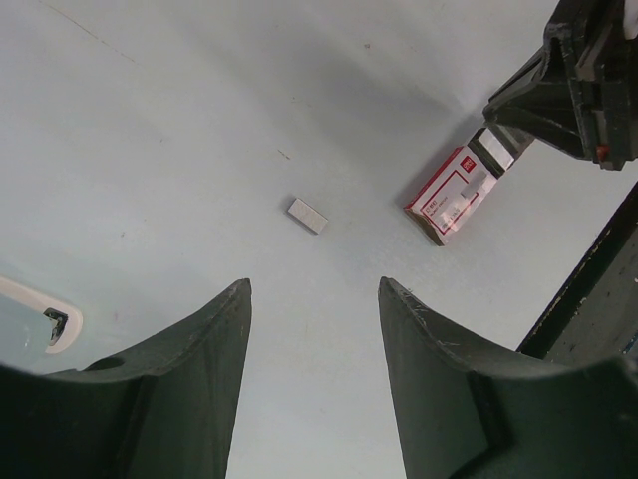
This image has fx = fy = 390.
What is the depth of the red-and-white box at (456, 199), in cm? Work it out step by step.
Actual size: about 4.2 cm
Endpoints: (432, 178), (472, 212)
Size in the image = sqrt((472 - 432)^2 + (212 - 178)^2) = 52 px
Distance = focal length * actual size / size in the image = 390 * 4.2 / 52 = 31.5 cm
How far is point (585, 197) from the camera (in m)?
0.336
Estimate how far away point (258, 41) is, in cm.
27.0
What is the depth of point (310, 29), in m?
0.280
